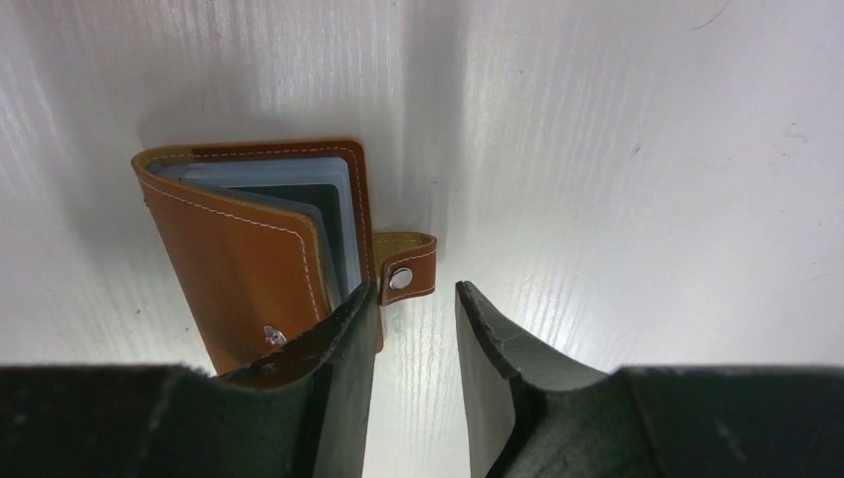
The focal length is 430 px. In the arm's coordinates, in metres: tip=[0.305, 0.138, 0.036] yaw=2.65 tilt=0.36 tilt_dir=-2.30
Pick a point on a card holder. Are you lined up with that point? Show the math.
Card holder: at (244, 243)
Where the gripper would land: (411, 258)
Offset right in the image: about -0.050 m
Offset up in the image: about 0.029 m
Image right, in the arm's axes = (cos(yaw), sin(yaw)) = (cos(2.65), sin(2.65)) = (-0.882, 0.472)
Image up, in the arm's axes = (-sin(yaw), cos(yaw)) = (-0.472, -0.882)
Move = offset right * image right + offset up * image up = -0.050 * (-0.882, 0.472) + 0.029 * (-0.472, -0.882) = (0.030, -0.049) m
Target = tip + move = (0.305, 0.138) + (0.030, -0.049) = (0.335, 0.089) m
Distance to move = sqrt(0.030^2 + (-0.049)^2) = 0.057 m
Lined up (within 0.02 m)? 0.057 >= 0.02, so no
